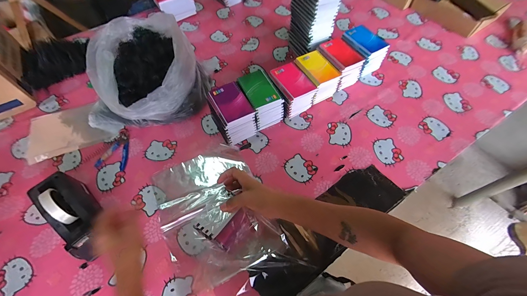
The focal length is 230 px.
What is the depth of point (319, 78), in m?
0.685
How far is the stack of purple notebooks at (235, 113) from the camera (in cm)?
65.9
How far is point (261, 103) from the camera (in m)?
0.647
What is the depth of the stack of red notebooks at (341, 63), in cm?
76.8
